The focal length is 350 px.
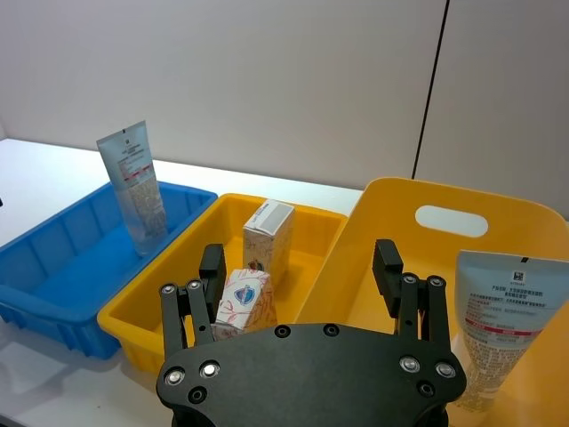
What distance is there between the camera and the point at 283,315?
1.311ft

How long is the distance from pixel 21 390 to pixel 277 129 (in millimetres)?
488

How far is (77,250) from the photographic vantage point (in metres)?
0.483

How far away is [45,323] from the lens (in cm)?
35.4

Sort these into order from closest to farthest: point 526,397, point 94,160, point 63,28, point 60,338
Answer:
point 526,397, point 60,338, point 63,28, point 94,160

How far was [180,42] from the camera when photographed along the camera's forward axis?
1.901ft

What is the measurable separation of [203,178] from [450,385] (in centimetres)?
62.8

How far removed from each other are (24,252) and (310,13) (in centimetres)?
48.7

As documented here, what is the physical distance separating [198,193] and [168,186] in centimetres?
5.9

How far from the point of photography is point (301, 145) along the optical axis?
2.036 feet

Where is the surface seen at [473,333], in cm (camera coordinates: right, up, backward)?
(12.8, -8.3, -23.7)

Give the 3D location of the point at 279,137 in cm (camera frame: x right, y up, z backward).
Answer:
(-1.2, 13.3, -62.5)

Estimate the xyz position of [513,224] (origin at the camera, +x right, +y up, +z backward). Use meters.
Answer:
(0.254, -0.014, -0.387)

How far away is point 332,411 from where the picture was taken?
92 mm

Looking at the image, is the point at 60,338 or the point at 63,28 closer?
the point at 60,338

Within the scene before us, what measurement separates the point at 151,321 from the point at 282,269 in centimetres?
15.9

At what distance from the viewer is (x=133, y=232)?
0.443 m

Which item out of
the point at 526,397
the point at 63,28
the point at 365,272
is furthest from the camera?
the point at 63,28

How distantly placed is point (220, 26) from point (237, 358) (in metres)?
0.557

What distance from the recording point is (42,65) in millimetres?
698

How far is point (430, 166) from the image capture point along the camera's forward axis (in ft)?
1.859

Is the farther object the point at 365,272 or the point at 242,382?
the point at 365,272

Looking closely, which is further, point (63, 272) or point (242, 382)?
point (63, 272)
